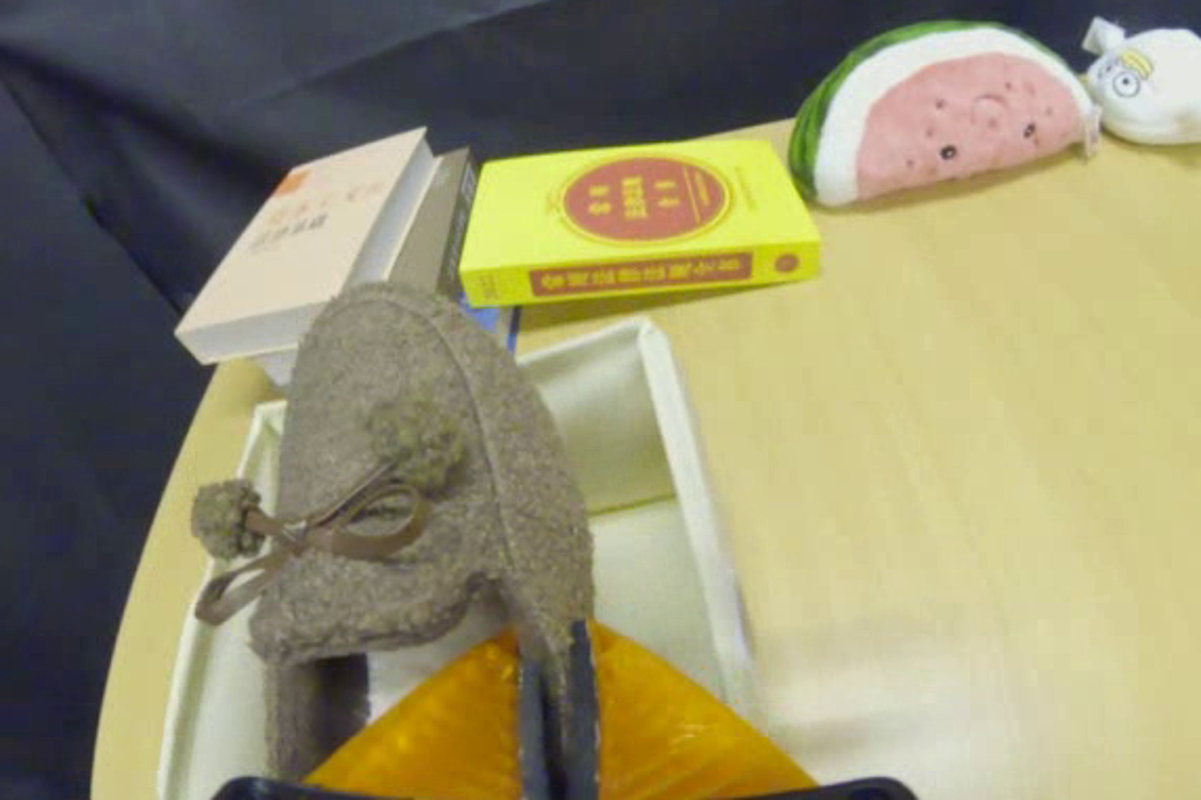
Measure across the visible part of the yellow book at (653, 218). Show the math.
Physical size ≈ 26.5 cm
Edge pixels: (467, 235), (804, 205)
Size in pixels = √((804 − 467)² + (235 − 205)²) = 338 px
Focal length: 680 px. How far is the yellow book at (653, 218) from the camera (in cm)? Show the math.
Depth = focal length × physical size ÷ size in pixels = 680 × 26.5 ÷ 338 = 53.3 cm
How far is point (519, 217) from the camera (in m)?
0.524
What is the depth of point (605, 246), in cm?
48.2
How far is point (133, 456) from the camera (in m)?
0.786
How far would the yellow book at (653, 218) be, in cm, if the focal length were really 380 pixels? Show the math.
Depth = focal length × physical size ÷ size in pixels = 380 × 26.5 ÷ 338 = 29.8 cm
